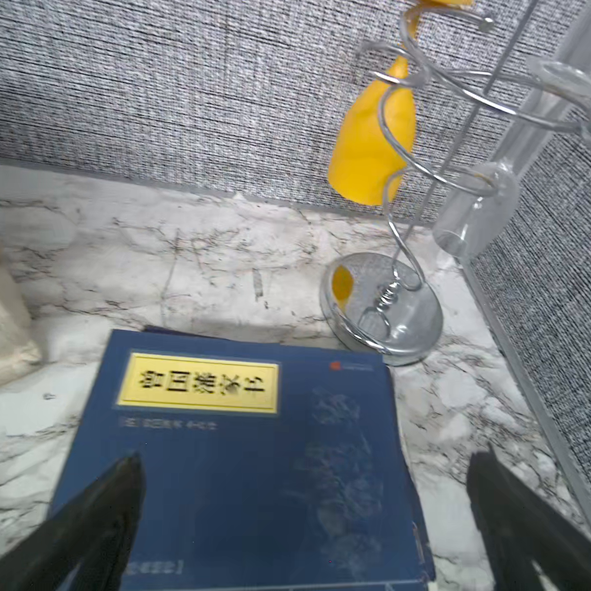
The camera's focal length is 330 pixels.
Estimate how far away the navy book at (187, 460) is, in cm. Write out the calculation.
Real span ≈ 19.9 cm
Edges: (66, 461), (403, 459)
Span in the image = √((403 - 66)² + (461 - 459)²) = 337 px
Depth = focal length · real span / span in the image = 330 · 19.9 / 337 = 19.5 cm
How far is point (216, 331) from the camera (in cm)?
33.8
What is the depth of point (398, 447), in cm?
22.8
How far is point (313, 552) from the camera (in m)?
0.19
